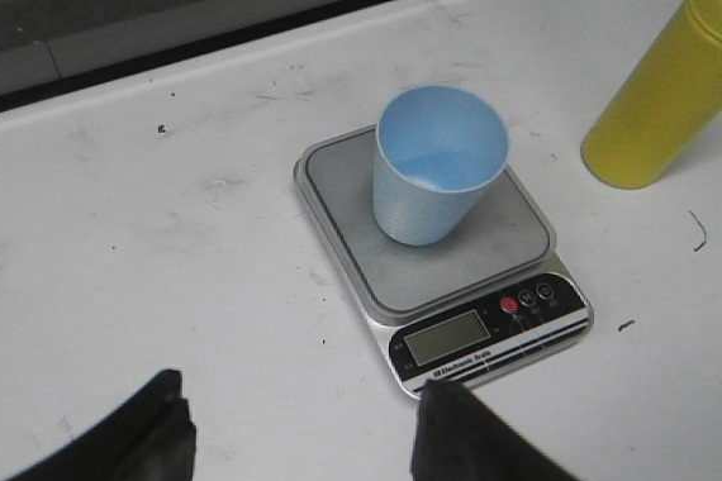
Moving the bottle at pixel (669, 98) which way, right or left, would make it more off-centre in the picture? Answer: Right.
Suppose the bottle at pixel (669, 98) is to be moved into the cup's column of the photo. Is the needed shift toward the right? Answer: No.
